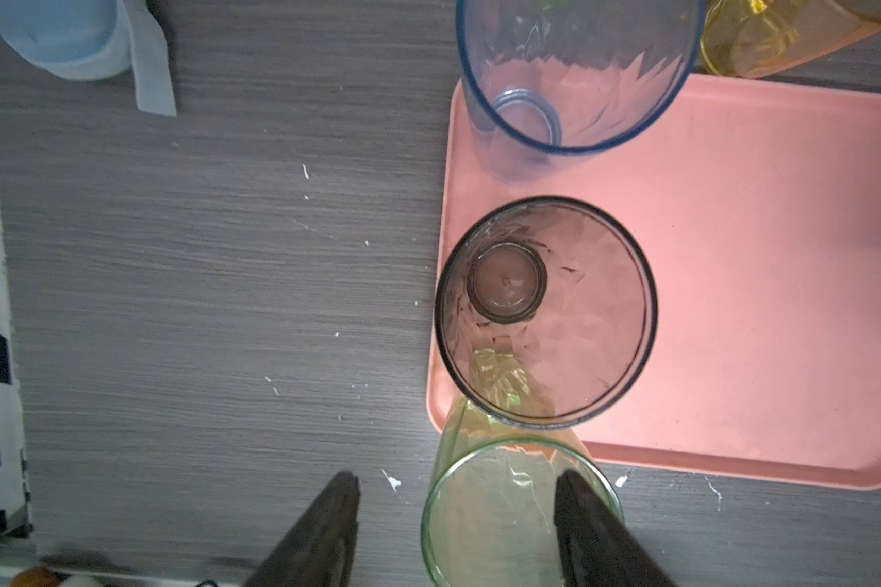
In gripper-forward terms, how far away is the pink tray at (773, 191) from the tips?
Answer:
0.198 metres.
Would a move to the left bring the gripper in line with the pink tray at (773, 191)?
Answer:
Nope.
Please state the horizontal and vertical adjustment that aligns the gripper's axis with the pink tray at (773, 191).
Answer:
0.240 metres right, then 0.037 metres up.
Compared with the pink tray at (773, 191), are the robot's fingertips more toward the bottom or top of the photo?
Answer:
Bottom.
